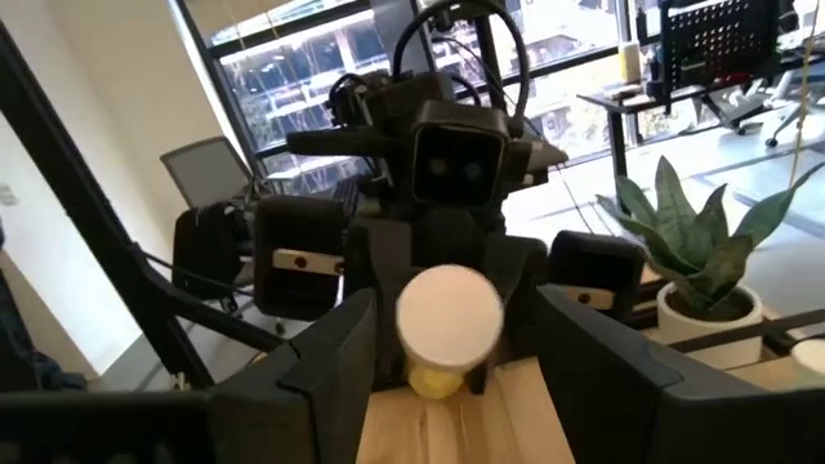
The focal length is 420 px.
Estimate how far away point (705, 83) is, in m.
1.886
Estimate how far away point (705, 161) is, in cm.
293.7
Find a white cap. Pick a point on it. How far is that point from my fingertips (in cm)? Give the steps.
Where the fingertips would meet: pixel (461, 303), depth ≈ 10.9 cm
White cap: pixel (447, 307), depth ≈ 10.8 cm
Forward = object depth - fingertip depth = 10.8 - 10.9 = -0.1 cm
Right of the fingertips ≈ -0.3 cm
Down from the fingertips ≈ 0.1 cm
Total distance = sqrt(forward^2 + right^2 + down^2) = sqrt((-0.1)^2 + (-0.3)^2 + 0.1^2) = 0.3 cm
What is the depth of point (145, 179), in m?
3.137
